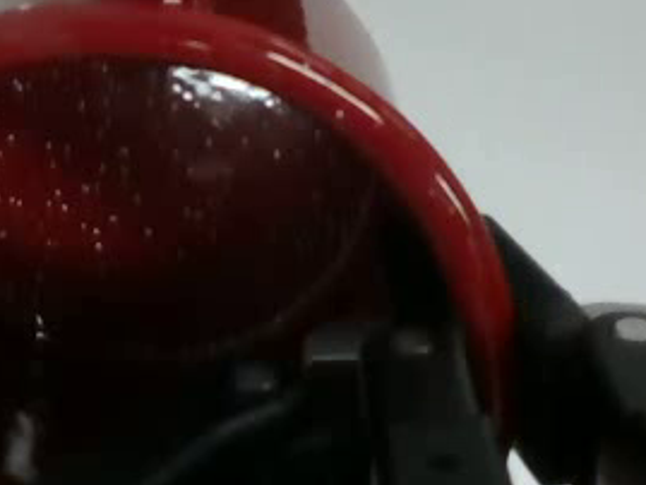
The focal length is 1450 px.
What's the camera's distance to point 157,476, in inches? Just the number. 5.2
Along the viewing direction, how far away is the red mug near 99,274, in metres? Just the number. 0.234
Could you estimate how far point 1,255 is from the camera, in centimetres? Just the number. 23.0
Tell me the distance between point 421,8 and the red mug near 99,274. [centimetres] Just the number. 21.4
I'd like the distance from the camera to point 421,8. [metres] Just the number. 0.424
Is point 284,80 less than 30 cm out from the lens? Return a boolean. true
